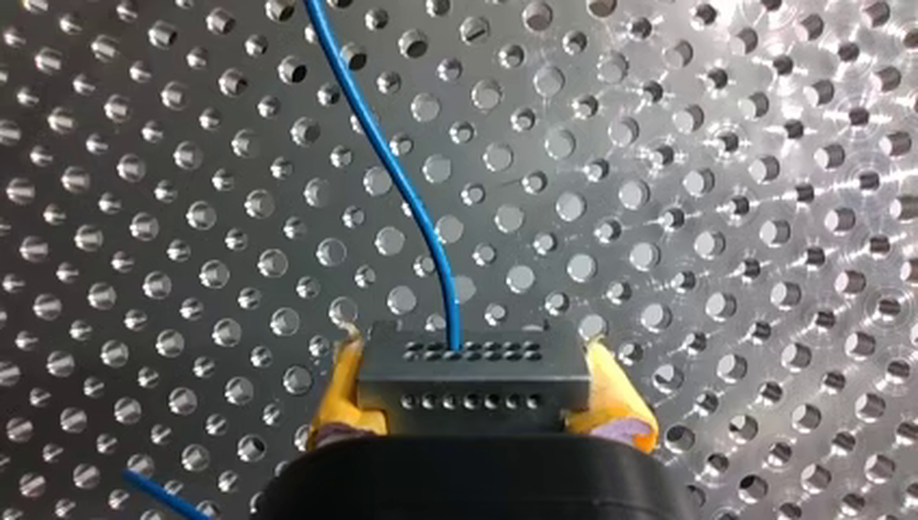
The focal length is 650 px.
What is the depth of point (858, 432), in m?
0.209
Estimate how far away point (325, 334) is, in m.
0.218
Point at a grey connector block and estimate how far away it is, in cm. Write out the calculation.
Position in the image: (501, 386)
Edges: (358, 377), (587, 383)
Span in pixels = sqrt((587 - 358)^2 + (383 - 377)^2) = 229 px
True span ≈ 4.0 cm
Depth = focal length * true span / span in pixels = 650 * 4.0 / 229 = 11.4 cm
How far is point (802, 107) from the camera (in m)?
0.203
